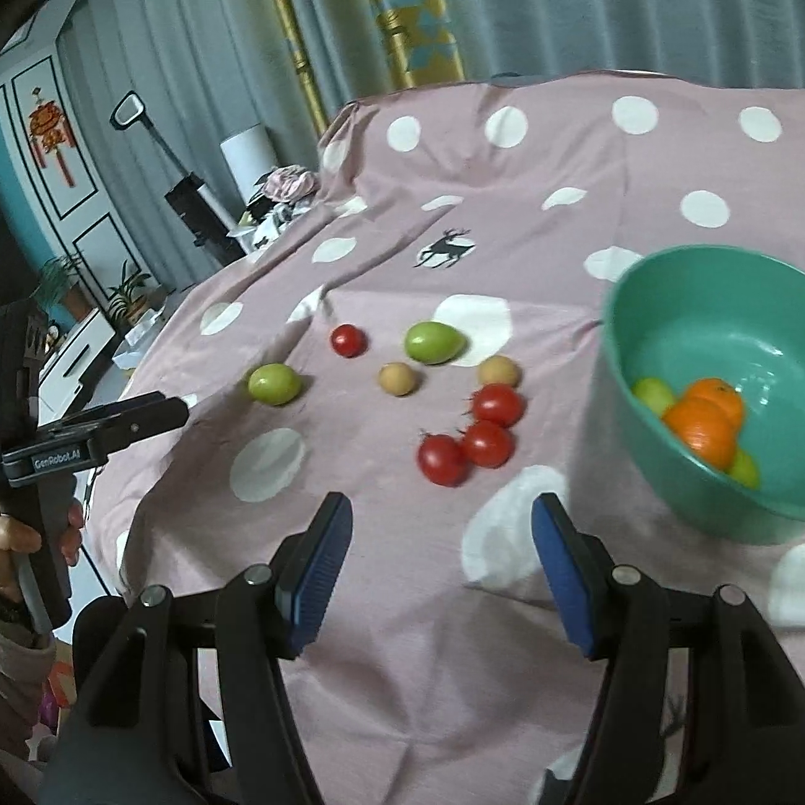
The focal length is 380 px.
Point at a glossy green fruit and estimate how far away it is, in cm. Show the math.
Position in the image: (431, 342)
Edges: (406, 336), (462, 350)
Apparent span = sqrt((462 - 406)^2 + (350 - 336)^2) = 58 px
True span: about 4.5 cm
Distance from the camera = focal length * true span / apparent span = 380 * 4.5 / 58 = 29.5 cm
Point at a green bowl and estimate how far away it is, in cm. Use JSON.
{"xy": [741, 317], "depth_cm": 22.2}
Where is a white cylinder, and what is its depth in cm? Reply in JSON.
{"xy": [249, 152], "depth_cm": 90.9}
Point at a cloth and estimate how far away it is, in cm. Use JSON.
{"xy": [493, 213], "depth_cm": 47.8}
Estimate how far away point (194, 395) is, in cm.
35.5
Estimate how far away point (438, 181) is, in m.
0.572
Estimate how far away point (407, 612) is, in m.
0.175
